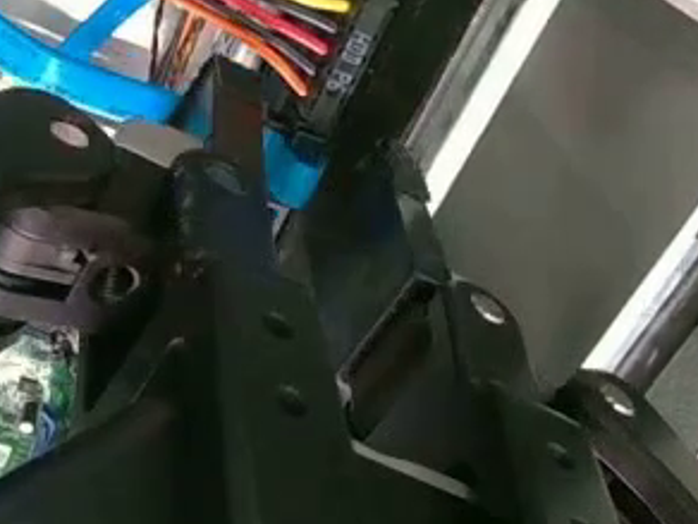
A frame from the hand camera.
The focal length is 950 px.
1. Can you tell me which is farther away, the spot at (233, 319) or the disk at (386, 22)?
My answer is the disk at (386, 22).
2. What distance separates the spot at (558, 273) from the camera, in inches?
9.2 inches from the camera.
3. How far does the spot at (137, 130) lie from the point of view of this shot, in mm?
Looks like 125 millimeters.
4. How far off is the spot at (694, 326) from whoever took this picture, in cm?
Its depth is about 16.9 centimeters.
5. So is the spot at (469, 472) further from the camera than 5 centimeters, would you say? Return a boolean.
True
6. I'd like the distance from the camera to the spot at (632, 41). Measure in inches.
Maybe 9.2 inches.
